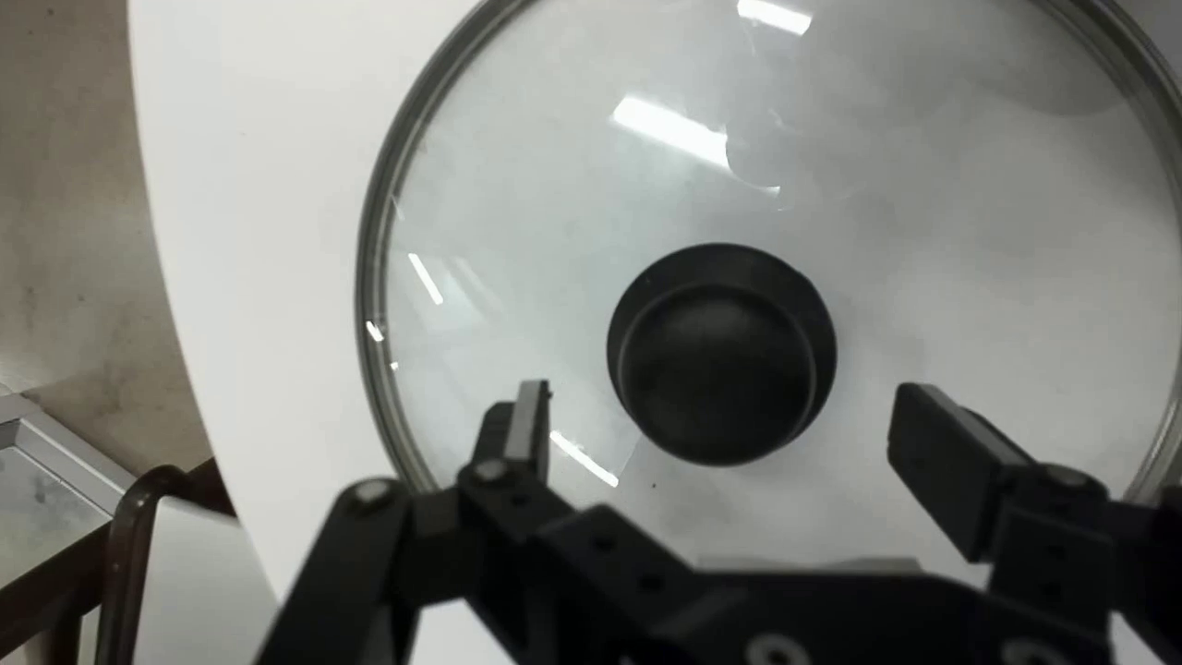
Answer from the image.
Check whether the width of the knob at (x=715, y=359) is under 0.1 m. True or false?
True
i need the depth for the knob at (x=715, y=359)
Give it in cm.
16.3
